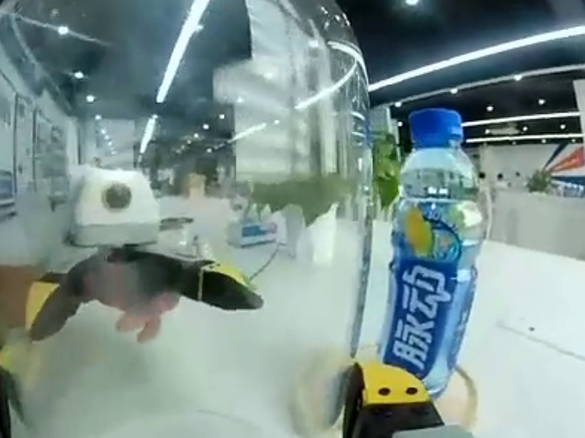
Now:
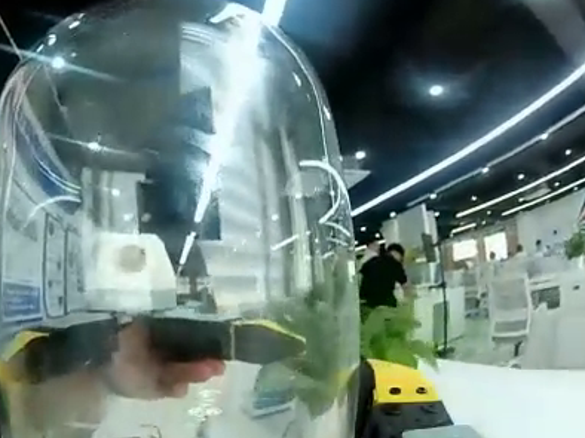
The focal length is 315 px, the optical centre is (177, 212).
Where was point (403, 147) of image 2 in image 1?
[371, 49]
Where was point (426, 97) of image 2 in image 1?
[401, 6]
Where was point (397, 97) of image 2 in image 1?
[370, 0]
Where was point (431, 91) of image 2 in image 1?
[406, 1]
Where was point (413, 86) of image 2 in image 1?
out of view
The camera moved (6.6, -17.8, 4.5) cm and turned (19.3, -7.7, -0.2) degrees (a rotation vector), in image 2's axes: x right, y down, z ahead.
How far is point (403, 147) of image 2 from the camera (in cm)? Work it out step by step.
Match in image 1: (371, 49)
Lens distortion: too large to triangulate
Depth by eye ≈ 305.6 cm
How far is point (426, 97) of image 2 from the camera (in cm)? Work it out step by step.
Match in image 1: (401, 6)
Lens distortion: too large to triangulate
Depth by eye ≈ 222.9 cm
